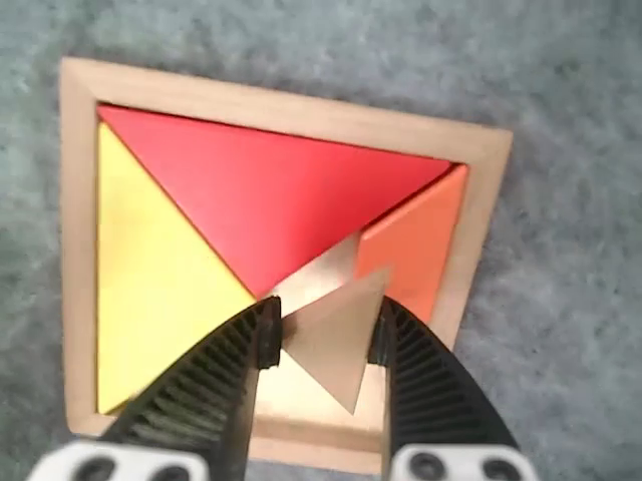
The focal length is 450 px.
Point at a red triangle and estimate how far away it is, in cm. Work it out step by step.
Position in the image: (271, 190)
Edges: (248, 289), (274, 133)
Size in pixels = sqrt((274 - 248)^2 + (289 - 133)^2) = 158 px
Real size: about 4.8 cm
Distance = focal length * real size / size in pixels = 450 * 4.8 / 158 = 13.7 cm
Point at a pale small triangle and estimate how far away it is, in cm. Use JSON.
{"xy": [331, 356], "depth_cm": 11.7}
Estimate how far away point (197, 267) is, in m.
0.14
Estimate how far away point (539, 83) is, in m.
0.13
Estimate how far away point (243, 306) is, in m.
0.14
